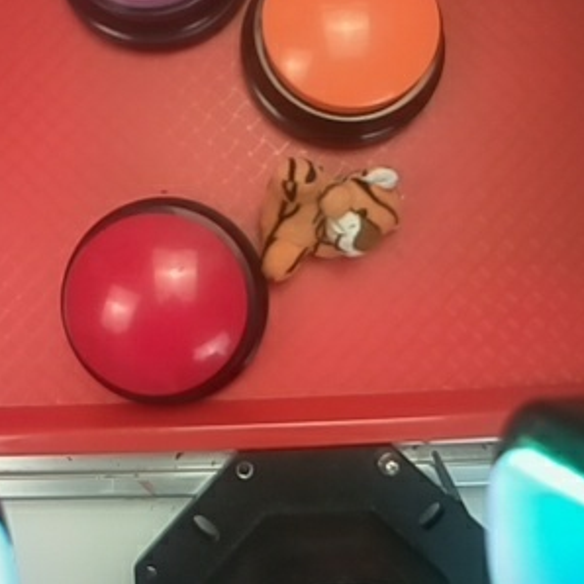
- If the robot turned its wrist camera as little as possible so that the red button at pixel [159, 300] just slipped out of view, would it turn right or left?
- right
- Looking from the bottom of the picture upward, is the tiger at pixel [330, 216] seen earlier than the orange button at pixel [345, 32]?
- yes
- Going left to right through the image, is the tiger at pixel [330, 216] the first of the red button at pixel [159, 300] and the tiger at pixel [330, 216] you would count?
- no
